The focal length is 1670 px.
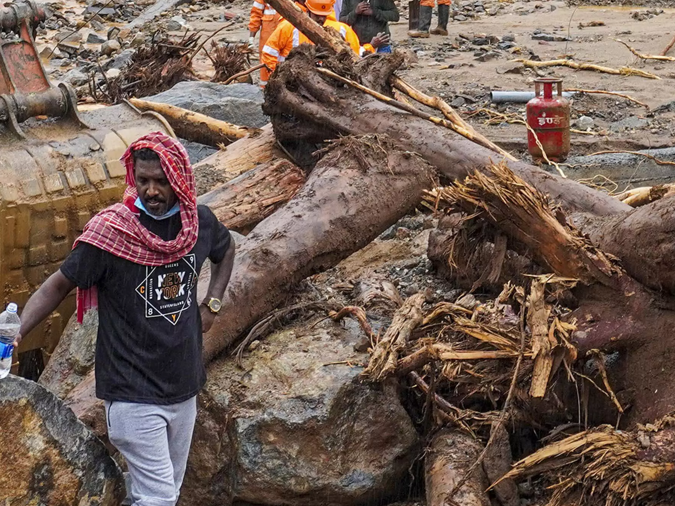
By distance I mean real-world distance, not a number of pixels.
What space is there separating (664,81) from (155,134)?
8.50 meters

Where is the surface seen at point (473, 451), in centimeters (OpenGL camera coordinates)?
(51, -75, -638)

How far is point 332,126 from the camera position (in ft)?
26.1

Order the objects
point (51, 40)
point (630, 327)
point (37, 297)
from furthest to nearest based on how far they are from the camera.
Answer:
point (51, 40), point (630, 327), point (37, 297)

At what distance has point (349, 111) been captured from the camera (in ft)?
26.2

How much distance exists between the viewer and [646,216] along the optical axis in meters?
6.18

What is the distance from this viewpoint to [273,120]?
8.32 metres

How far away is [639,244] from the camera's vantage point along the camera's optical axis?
614cm

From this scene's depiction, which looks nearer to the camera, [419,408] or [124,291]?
[124,291]

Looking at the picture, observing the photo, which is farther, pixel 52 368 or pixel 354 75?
pixel 354 75

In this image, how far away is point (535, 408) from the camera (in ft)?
20.9

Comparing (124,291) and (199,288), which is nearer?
(124,291)

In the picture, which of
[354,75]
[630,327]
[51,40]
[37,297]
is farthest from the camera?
[51,40]

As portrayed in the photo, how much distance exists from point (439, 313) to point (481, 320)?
9.0 inches

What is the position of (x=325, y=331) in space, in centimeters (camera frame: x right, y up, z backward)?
(-5, -33, -719)

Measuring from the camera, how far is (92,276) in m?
5.00

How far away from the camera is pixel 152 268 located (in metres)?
5.03

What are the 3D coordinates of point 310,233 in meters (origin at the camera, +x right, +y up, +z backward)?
(-0.12, 0.08, -7.26)

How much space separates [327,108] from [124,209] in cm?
307

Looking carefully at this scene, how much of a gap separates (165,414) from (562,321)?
1.84 metres

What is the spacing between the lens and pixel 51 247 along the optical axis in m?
6.64

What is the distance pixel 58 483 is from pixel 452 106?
23.9 ft

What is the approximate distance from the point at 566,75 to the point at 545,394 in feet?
23.9
